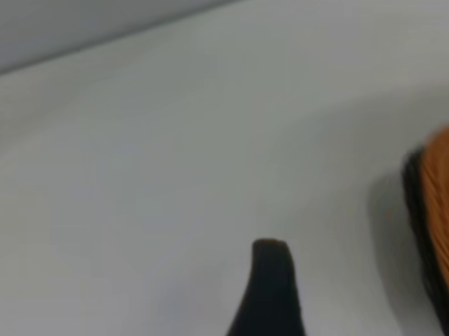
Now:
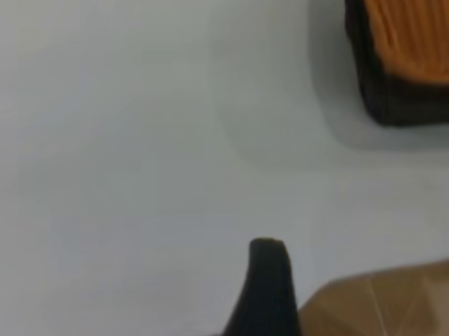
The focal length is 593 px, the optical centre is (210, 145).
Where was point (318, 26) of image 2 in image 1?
[380, 236]
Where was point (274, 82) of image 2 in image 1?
[346, 306]
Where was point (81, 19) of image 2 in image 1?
[143, 259]
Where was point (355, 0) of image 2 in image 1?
[428, 257]
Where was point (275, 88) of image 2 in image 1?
[348, 314]
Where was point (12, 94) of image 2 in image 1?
out of view
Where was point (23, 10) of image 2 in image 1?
[85, 256]
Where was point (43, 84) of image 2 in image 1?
out of view
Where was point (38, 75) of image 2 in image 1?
[110, 329]
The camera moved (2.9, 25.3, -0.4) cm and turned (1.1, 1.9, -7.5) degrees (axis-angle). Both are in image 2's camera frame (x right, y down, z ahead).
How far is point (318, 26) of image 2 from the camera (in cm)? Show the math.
Match in image 1: (380, 236)
Lens distortion: small
Corrected for the turn = (380, 236) rotated by (-1.1, -1.9, 7.5) degrees = (346, 267)
Shift in y = 267 - 26 = 241 px
Pixels from centre = 267 - 145 = 122 px
Depth = (focal length * move down - pixels from centre * move ahead) / shift = (593 * 25.3 - 122 * (-0.4)) / 241 = (15002.9 - (-48.8)) / 241 = 15051.7 / 241 = 62.5 cm
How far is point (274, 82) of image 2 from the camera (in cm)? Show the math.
Match in image 1: (346, 306)
Lens distortion: small
Corrected for the turn = (346, 306) rotated by (-1.1, -1.9, 7.5) degrees = (303, 332)
Shift in y = 332 - 82 = 250 px
Pixels from centre = 332 - 145 = 187 px
Depth = (focal length * move down - pixels from centre * move ahead) / shift = (593 * 25.3 - 187 * (-0.4)) / 250 = (15002.9 - (-74.8)) / 250 = 15077.7 / 250 = 60.3 cm
